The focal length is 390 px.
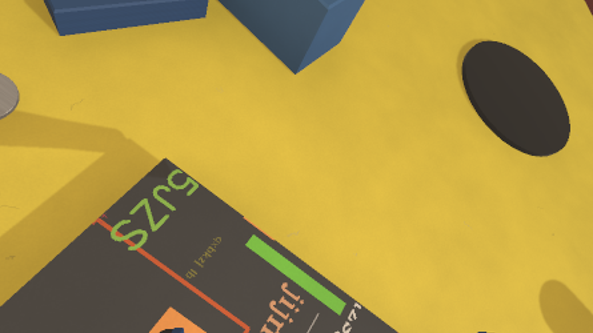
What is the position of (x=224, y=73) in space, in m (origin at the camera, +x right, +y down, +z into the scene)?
(-0.036, -0.047, 0.200)

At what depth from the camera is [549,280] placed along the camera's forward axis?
0.211m

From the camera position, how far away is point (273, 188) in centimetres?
18.2

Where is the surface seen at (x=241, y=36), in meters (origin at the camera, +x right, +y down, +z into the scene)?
(-0.029, -0.071, 0.214)

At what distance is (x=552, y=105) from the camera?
0.279 meters

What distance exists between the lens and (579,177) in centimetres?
26.0

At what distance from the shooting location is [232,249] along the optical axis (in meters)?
0.149

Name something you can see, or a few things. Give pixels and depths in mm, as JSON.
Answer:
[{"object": "coaster", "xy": [516, 99], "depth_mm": 267}]

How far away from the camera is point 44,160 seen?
0.157 meters

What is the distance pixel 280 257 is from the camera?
0.502ft

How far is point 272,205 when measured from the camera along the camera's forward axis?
178mm
